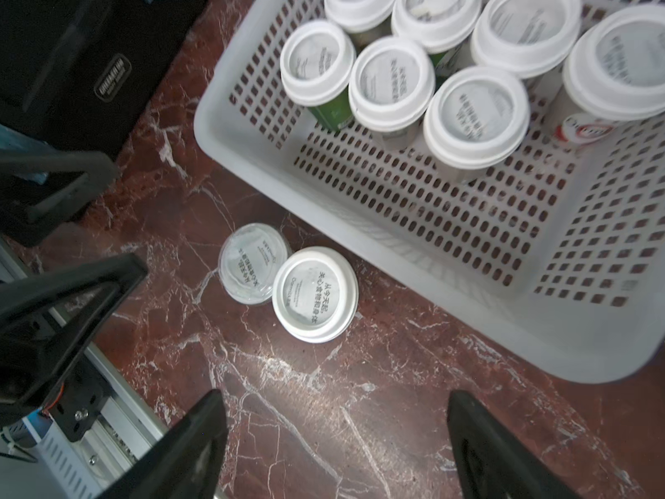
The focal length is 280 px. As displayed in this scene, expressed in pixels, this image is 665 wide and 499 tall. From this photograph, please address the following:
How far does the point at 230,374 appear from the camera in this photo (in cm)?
31.5

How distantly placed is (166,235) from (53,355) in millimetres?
260

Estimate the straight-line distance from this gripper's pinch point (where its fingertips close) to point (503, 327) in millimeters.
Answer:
117

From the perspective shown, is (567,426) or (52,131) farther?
(52,131)

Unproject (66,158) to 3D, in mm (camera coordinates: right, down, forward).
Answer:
(-151, -48, 159)

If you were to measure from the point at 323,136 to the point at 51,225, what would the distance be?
0.247m

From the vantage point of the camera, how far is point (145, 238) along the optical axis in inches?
14.98

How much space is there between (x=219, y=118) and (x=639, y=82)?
31.4 cm

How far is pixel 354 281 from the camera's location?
22.5 centimetres

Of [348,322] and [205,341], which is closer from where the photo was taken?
[348,322]

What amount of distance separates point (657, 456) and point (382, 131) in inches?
12.58

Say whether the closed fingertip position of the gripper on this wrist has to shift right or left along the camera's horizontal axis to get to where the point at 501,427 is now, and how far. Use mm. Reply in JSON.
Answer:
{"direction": "right", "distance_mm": 44}

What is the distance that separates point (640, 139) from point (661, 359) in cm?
16.1

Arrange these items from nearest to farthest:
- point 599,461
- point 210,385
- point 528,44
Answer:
point 528,44 → point 599,461 → point 210,385

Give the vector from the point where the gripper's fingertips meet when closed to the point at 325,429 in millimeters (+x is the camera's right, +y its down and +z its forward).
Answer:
(-8, 116, 182)

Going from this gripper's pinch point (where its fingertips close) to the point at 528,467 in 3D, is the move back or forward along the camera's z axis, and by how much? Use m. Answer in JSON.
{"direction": "back", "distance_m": 0.034}

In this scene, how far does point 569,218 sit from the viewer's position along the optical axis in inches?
9.37

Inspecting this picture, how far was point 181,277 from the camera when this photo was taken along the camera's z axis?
1.161ft

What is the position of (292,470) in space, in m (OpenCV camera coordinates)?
(-0.039, 0.203, 0.280)

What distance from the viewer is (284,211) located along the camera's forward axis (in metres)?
0.331

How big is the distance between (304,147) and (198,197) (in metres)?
0.153

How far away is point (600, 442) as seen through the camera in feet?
0.725

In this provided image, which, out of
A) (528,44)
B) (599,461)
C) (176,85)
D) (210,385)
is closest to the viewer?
(528,44)

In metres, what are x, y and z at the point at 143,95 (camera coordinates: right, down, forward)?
(-0.278, -0.211, 0.409)

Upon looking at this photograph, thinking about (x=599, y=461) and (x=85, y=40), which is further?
(x=85, y=40)

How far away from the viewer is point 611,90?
0.595ft

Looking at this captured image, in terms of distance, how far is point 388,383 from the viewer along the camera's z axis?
10.61 inches
